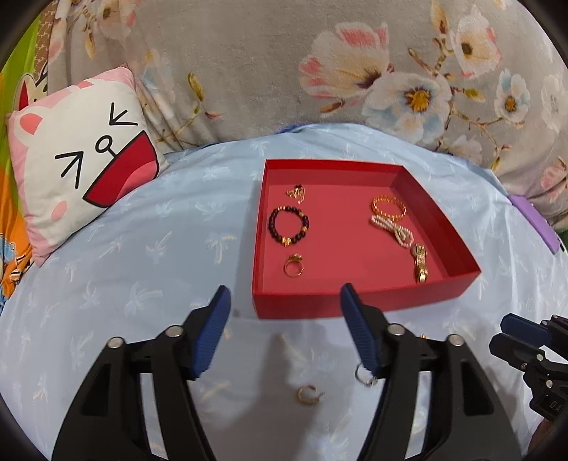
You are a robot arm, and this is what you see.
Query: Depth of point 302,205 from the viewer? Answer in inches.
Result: ~12.6 inches
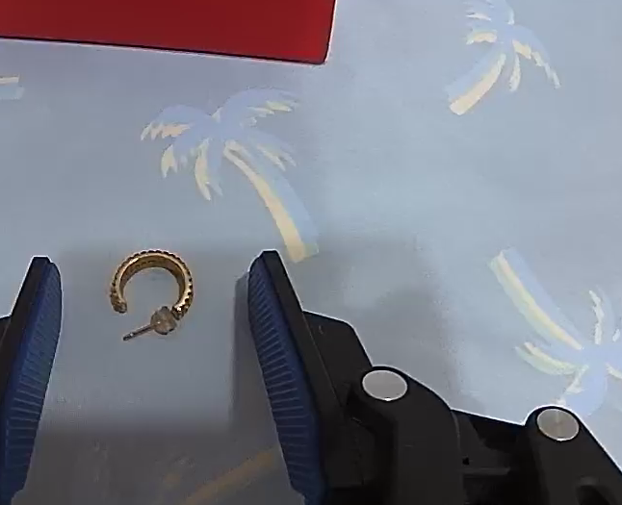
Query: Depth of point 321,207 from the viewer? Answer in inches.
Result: ~5.6 inches
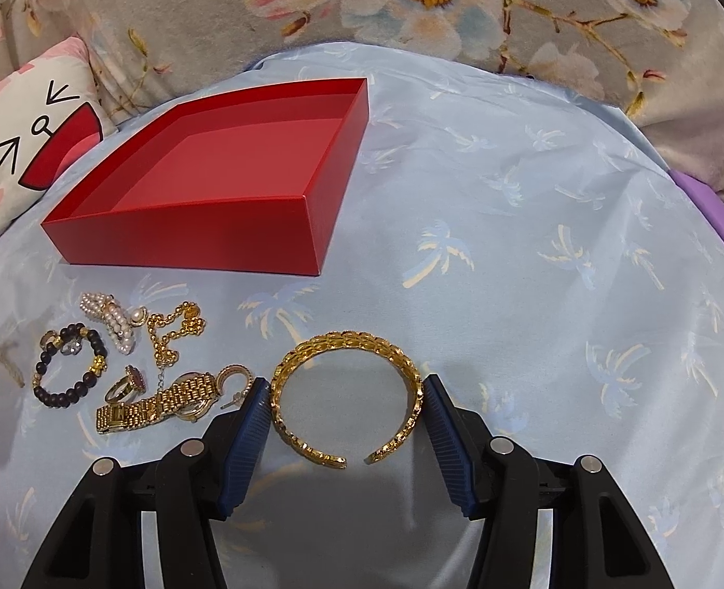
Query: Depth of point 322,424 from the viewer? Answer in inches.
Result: ~4.6 inches
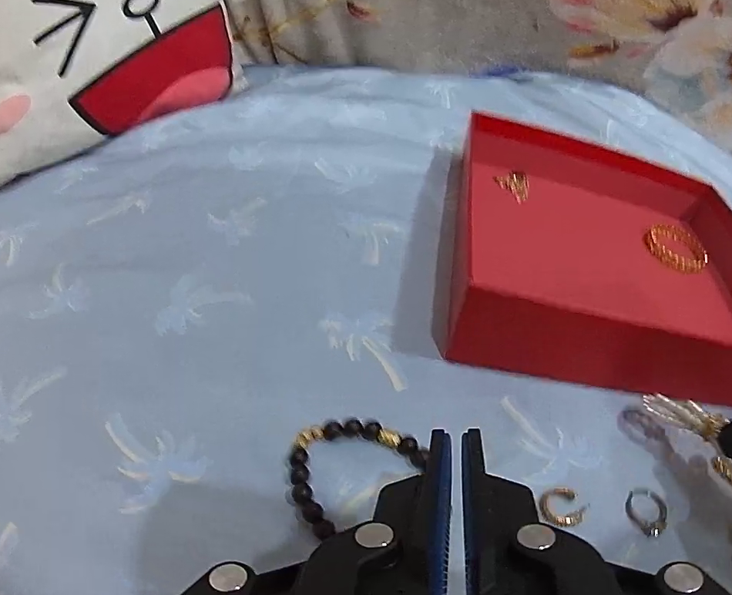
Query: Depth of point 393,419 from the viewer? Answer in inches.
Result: ~7.7 inches
